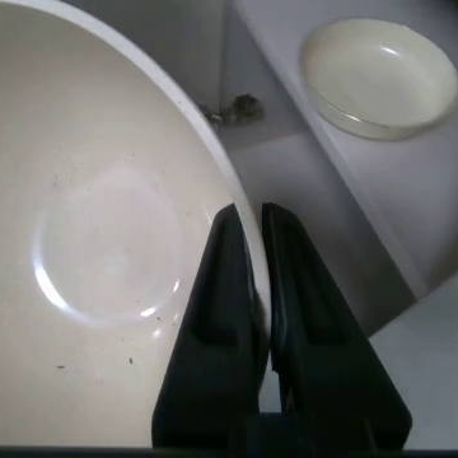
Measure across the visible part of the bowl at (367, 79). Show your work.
Actual span ≈ 13.6 cm
Endpoints: (304, 79), (457, 79)
Apparent span = 457 − 304 = 153 px
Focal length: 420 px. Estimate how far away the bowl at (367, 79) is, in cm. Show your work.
Distance = focal length × actual span / apparent span = 420 × 13.6 / 153 = 37.3 cm
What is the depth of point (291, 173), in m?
0.644
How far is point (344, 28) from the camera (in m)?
0.405
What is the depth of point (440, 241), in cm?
32.1
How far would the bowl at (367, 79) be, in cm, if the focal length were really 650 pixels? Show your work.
Distance = focal length × actual span / apparent span = 650 × 13.6 / 153 = 57.8 cm
